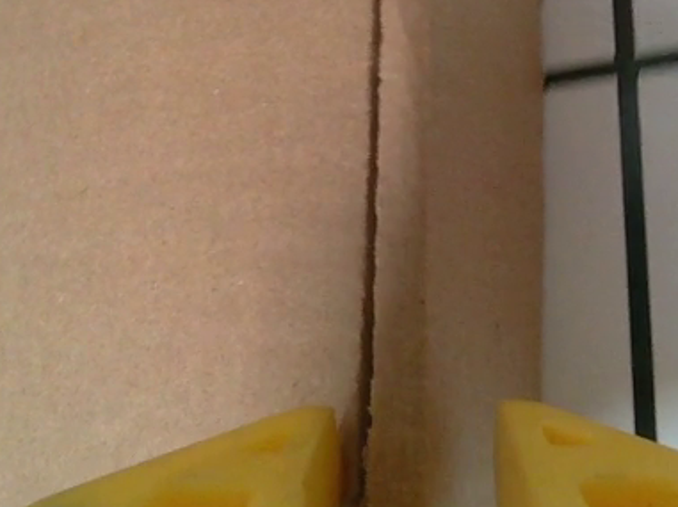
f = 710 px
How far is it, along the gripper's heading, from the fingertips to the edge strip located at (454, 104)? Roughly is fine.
3 centimeters.
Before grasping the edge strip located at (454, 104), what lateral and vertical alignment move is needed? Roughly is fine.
1 centimeter to the right, 3 centimeters up.
